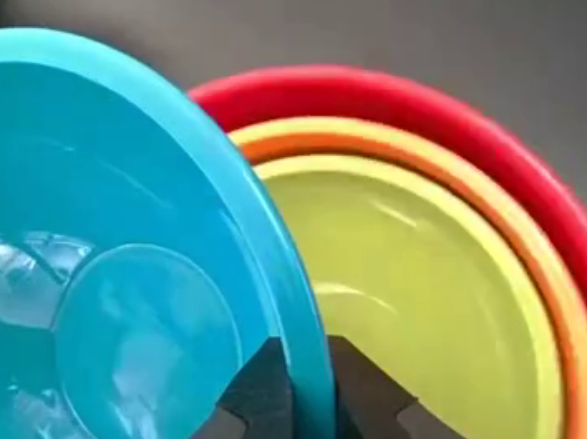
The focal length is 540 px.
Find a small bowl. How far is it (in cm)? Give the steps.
Position in the image: (426, 295)
Opposite edges: (263, 164), (561, 394)
Apparent size = √((561 − 263)² + (394 − 164)²) = 376 px
True size ≈ 15.4 cm
Depth = focal length × true size / apparent size = 540 × 15.4 / 376 = 22.1 cm
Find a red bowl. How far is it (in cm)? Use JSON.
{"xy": [272, 93], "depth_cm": 24.6}
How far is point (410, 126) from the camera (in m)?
0.227
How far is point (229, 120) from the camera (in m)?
0.258
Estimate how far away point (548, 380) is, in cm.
19.3
